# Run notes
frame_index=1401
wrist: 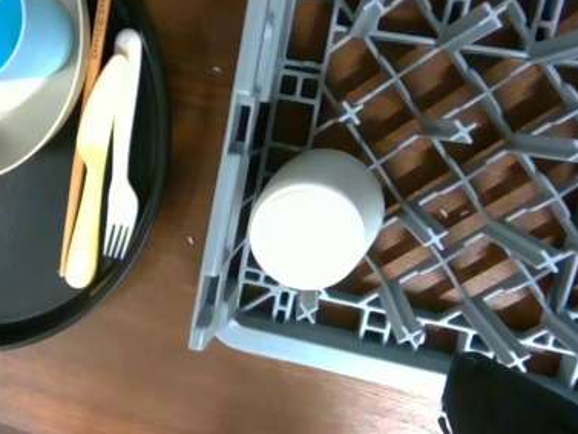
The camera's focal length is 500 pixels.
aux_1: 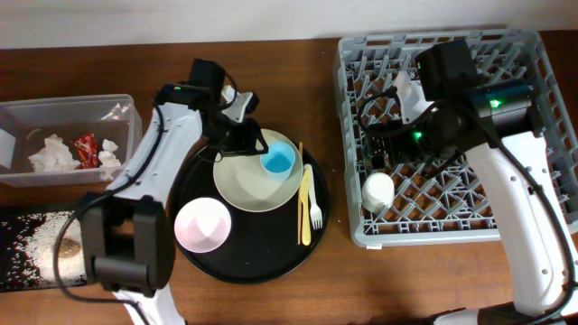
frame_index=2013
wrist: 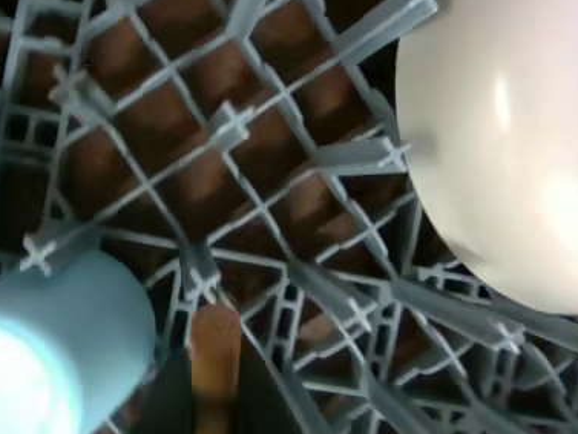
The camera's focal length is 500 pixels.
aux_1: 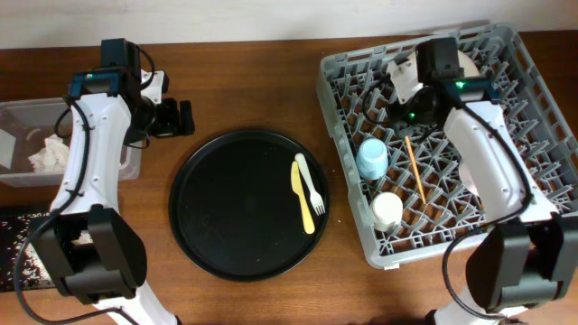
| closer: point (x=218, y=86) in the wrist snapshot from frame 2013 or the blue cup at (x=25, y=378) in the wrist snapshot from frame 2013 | The blue cup at (x=25, y=378) in the wrist snapshot from frame 2013. |
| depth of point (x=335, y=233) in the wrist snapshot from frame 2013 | 24 centimeters. |
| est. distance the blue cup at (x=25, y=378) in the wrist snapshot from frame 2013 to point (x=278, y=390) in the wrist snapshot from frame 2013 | 7 centimeters. |
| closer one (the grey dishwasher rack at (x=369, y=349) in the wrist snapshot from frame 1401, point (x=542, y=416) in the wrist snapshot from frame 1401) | Point (x=542, y=416) in the wrist snapshot from frame 1401. |
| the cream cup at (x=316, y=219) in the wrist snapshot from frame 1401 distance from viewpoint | 24 centimeters. |
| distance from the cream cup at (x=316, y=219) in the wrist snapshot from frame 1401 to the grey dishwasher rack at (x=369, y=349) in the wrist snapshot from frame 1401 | 14 centimeters. |
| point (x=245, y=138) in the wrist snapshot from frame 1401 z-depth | 26 centimeters. |
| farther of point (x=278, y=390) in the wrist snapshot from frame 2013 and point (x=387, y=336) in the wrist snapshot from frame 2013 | Point (x=387, y=336) in the wrist snapshot from frame 2013. |
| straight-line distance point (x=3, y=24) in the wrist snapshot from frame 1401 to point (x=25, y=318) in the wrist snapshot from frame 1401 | 23 centimeters. |
